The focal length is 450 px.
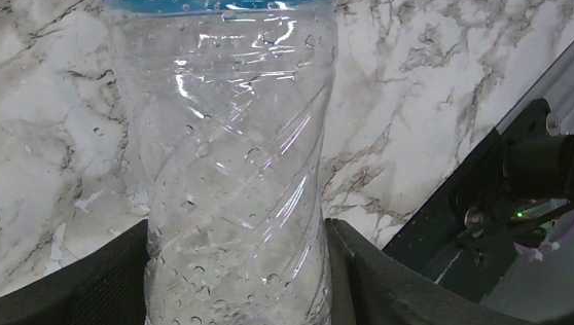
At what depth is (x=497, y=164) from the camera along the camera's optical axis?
18.68 inches

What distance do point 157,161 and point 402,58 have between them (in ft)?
1.146

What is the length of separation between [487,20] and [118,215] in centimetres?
42.6

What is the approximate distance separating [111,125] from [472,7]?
389 millimetres

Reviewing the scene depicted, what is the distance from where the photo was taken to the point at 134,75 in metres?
0.103

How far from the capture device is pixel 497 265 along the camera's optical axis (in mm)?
467

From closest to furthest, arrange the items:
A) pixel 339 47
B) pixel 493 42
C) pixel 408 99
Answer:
1. pixel 339 47
2. pixel 408 99
3. pixel 493 42

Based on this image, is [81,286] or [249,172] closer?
[81,286]

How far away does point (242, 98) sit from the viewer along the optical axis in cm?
10.2

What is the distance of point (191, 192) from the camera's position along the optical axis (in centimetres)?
10.9

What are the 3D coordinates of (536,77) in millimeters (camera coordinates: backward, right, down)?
(-534, 289, -98)

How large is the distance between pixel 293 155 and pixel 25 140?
0.665 ft

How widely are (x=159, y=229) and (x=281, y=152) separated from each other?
0.127ft

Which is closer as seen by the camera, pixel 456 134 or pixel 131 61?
pixel 131 61

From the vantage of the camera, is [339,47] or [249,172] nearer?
[249,172]

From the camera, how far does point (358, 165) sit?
14.92 inches

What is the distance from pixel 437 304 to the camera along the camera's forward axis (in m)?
0.079

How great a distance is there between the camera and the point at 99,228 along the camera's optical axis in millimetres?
264

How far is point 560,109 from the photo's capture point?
554mm

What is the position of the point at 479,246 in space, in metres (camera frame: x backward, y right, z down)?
(-0.450, 0.190, 0.083)

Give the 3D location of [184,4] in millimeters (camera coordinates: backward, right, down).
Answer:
(-94, -22, -33)

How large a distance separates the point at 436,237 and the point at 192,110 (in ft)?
1.214

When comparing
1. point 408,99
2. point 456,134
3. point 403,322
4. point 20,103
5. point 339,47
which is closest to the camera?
point 403,322
